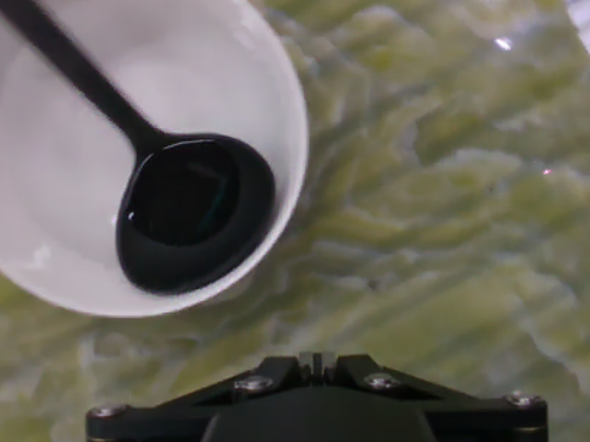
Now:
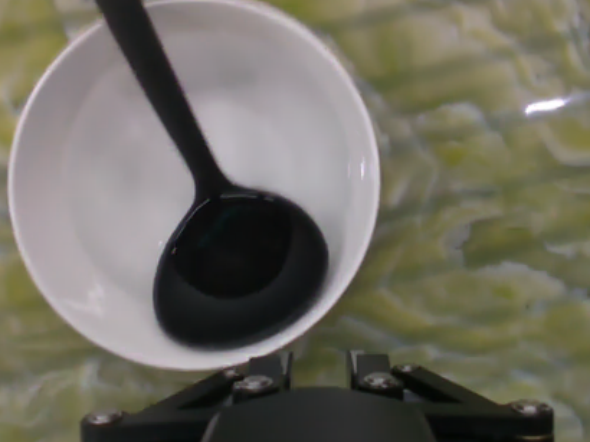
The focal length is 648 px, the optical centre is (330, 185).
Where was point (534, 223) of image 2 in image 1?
[477, 106]
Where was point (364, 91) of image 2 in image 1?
[275, 20]
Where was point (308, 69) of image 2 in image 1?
[206, 2]
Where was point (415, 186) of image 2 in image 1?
[352, 99]
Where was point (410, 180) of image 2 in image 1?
[347, 94]
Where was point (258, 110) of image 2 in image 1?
[176, 60]
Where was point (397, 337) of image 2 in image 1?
[374, 249]
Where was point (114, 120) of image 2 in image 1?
[38, 103]
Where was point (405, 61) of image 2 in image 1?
out of view
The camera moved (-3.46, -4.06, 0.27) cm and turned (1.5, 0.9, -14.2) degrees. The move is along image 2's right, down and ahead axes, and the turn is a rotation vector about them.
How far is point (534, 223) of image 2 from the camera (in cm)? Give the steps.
Same point in image 1: (477, 106)
Lens distortion: small
Corrected for the turn = (477, 106) rotated by (-1.5, -0.9, 14.2) degrees = (479, 160)
Shift in y = 160 - 223 = -63 px
Pixels from centre = 160 - 185 = -25 px
Depth = (focal length * move down - pixels from centre * move ahead) / shift = (648 * (-4.06) - (-25) * 0.27) / (-63) = (-2630.88 - (-6.75)) / (-63) = -2624.13 / (-63) = 41.7 cm
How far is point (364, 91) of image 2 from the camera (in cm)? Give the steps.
Same point in image 1: (275, 20)
Lens distortion: small
Corrected for the turn = (275, 20) rotated by (-1.5, -0.9, 14.2) degrees = (305, 28)
Shift in y = 28 - 91 = -63 px
Pixels from centre = 28 - 185 = -157 px
Depth = (focal length * move down - pixels from centre * move ahead) / shift = (648 * (-4.06) - (-157) * 0.27) / (-63) = (-2630.88 - (-42.39)) / (-63) = -2588.49 / (-63) = 41.1 cm
